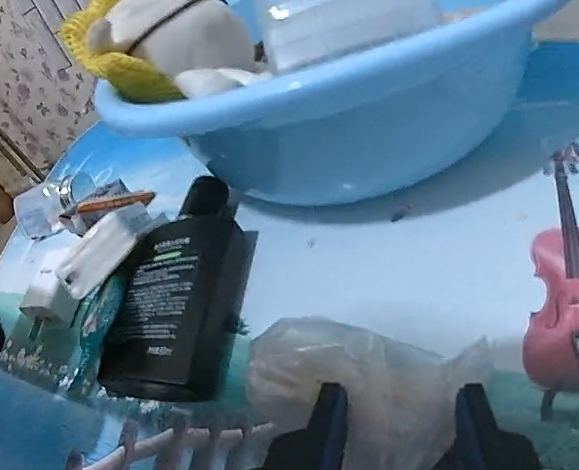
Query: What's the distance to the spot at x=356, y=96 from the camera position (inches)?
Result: Approximately 5.3 inches
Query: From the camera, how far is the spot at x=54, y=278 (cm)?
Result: Approximately 25.2 centimeters
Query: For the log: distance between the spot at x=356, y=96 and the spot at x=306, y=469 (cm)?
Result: Approximately 10.5 centimeters
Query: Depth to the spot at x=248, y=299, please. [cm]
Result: Approximately 20.9 centimeters
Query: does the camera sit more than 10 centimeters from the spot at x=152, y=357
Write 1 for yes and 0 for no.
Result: 1
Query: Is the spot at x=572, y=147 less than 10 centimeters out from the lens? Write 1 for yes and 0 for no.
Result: 0
